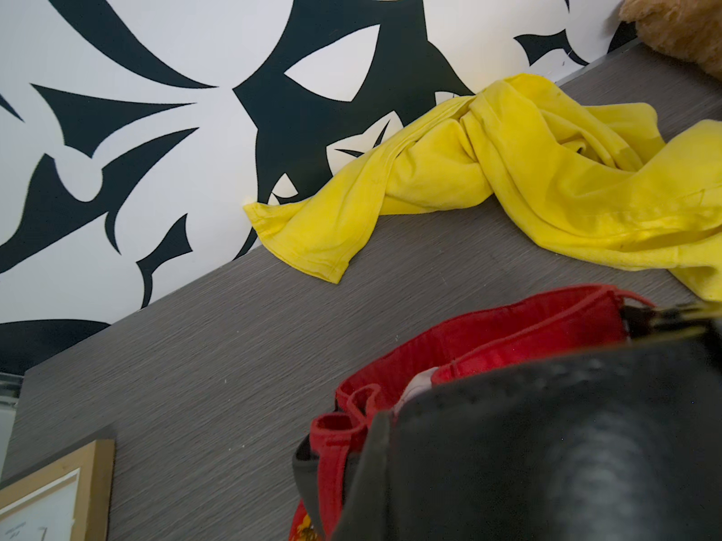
What distance is there between point (231,350) and point (81,221)? Answer in centimetres. 20.8 centimeters.
does point (81,221) sit further than 16 centimeters away from the lens Yes.
Give me the depth of point (446,67). Answer in centimetres. 39.0 centimeters.
Give the depth of point (231,350) relative to the camera. Answer in centimetres. 38.9 centimeters.
How do point (70,171) and point (352,147) compare, which is closer to the camera? Point (70,171).
How far into the scene is point (360,298), counting from the camera? Answer in centimetres. 36.7 centimeters.
please estimate depth for point (564,134)
Answer in centimetres. 32.6 centimeters.
